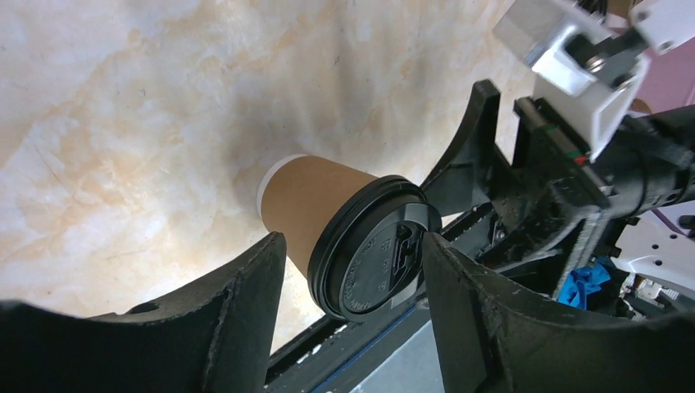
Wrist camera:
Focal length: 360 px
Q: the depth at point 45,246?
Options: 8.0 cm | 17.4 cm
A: 17.4 cm
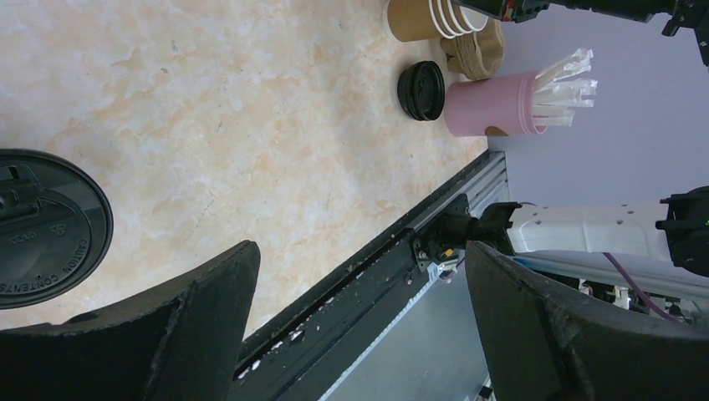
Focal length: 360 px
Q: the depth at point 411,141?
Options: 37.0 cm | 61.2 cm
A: 61.2 cm
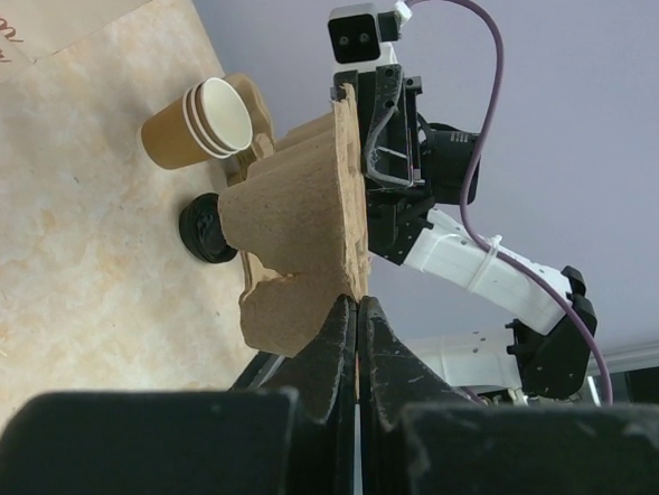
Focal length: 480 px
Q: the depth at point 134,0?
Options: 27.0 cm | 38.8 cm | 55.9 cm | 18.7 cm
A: 38.8 cm
